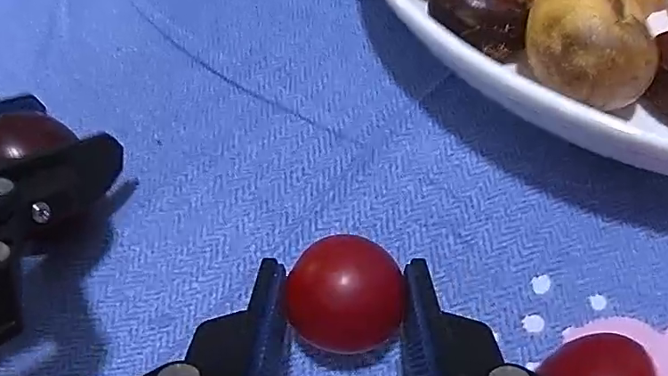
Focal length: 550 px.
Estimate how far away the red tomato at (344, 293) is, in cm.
12.1
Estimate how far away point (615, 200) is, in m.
0.16
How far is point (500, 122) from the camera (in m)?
0.18
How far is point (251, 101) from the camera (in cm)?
19.5
